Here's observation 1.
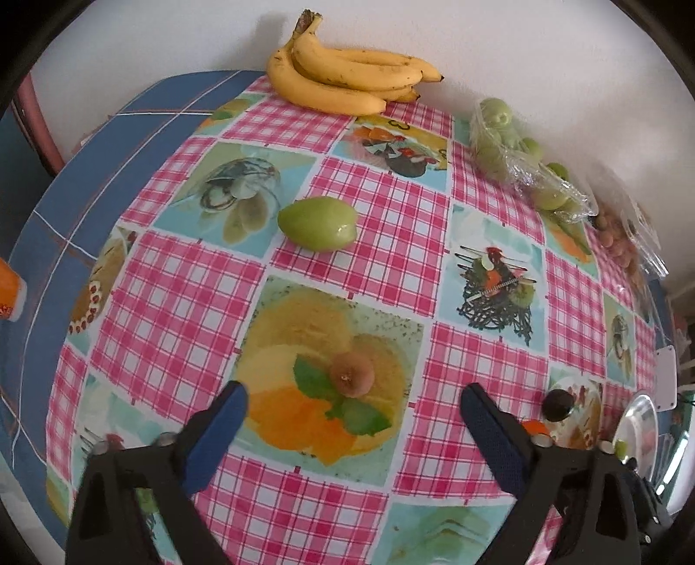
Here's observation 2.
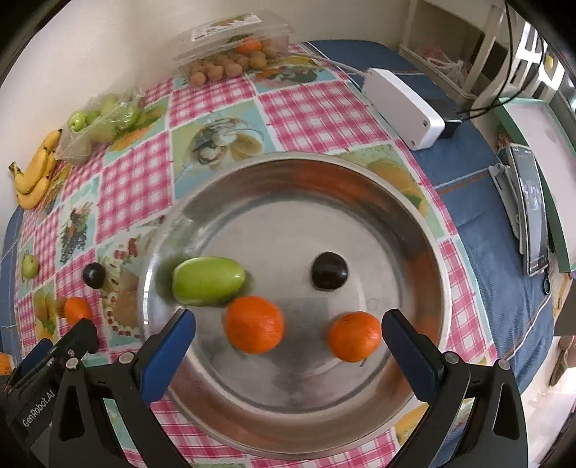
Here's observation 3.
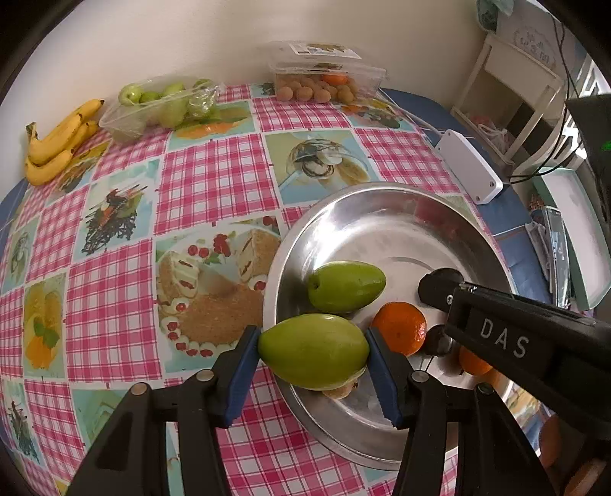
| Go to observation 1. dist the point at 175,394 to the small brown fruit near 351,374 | 4.6 inches |
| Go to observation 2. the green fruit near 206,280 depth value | 5.6 inches |
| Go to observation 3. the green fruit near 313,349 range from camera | 3.8 inches |
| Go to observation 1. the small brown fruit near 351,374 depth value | 5.6 inches |
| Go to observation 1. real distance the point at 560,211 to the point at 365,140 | 9.8 inches |
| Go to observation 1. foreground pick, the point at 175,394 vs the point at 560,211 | the point at 175,394 |
